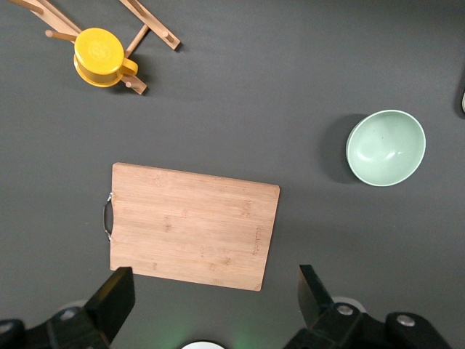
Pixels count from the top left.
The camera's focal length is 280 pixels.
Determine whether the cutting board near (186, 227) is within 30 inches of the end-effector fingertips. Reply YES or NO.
YES

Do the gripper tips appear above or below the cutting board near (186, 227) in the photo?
below

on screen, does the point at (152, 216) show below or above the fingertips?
above

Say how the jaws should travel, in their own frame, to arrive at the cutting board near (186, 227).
left by 3.5 inches, down by 2.9 inches and forward by 15.8 inches

